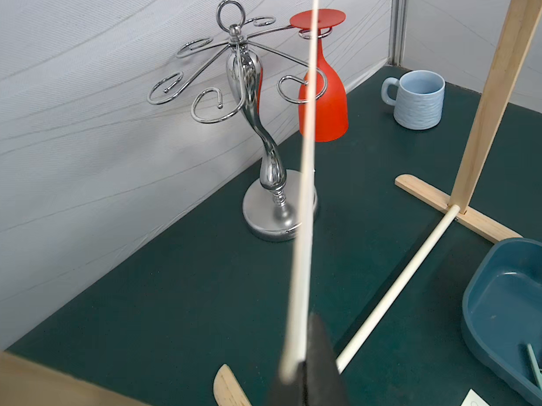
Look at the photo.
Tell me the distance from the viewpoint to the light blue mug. approx. 612 millimeters
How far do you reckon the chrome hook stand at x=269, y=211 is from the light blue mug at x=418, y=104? approx. 369 millimeters
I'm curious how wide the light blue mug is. approx. 138 millimeters
